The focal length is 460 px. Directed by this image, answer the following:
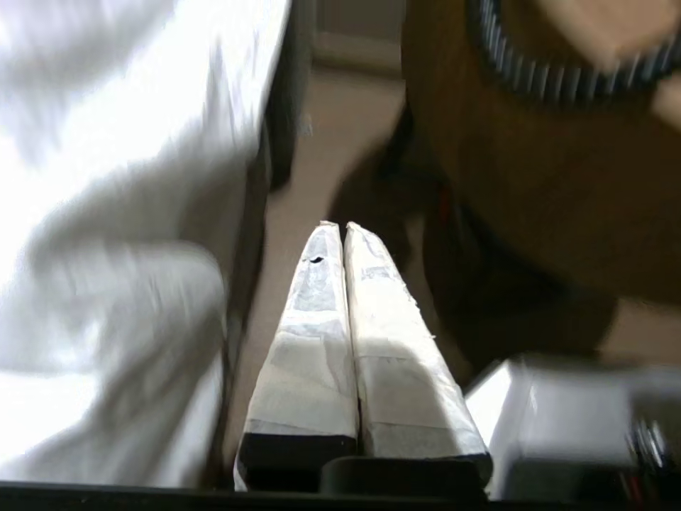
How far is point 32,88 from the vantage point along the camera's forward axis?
14.1 centimetres

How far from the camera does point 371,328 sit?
0.098 meters

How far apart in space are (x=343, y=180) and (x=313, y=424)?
798 millimetres

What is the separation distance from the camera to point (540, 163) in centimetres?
27.2

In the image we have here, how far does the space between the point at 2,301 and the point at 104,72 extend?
9.0 centimetres

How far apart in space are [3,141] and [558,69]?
215 mm

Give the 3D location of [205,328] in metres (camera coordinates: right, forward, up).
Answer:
(-0.077, 0.259, -0.042)

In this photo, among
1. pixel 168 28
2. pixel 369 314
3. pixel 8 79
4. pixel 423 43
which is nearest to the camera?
pixel 369 314

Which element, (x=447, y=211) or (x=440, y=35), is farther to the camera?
(x=447, y=211)

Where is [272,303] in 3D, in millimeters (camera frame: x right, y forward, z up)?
(-116, 791, -83)

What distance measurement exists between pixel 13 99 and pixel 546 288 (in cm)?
82.9

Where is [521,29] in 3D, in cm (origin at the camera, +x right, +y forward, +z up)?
(8.5, 22.5, 10.6)

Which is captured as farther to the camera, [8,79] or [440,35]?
[440,35]

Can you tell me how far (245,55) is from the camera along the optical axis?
9.08 inches

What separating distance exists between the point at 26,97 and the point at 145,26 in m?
0.063

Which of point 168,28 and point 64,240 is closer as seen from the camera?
point 64,240

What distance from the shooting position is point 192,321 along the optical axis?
0.768 feet

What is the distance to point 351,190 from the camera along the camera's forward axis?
85.3cm

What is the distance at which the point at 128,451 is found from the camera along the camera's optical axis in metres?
0.210

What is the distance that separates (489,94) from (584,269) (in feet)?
0.463

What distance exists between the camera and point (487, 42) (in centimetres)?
21.7

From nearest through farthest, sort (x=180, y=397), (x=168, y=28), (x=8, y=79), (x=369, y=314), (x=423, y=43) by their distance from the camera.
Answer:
(x=369, y=314) → (x=8, y=79) → (x=168, y=28) → (x=180, y=397) → (x=423, y=43)

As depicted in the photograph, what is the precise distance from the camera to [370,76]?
2.987 ft
